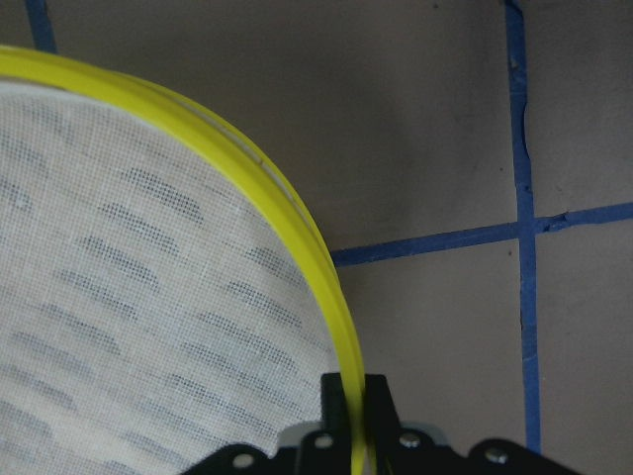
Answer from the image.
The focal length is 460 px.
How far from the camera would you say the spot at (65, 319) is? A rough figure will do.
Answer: About 0.17 meters.
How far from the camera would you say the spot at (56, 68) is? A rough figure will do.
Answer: About 0.12 meters.
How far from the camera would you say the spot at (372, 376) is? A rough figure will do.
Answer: About 0.15 meters.
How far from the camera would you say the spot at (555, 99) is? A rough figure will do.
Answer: About 0.26 meters.
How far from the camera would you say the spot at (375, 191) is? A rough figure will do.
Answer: About 0.26 meters.
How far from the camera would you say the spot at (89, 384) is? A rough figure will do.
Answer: About 0.18 meters.
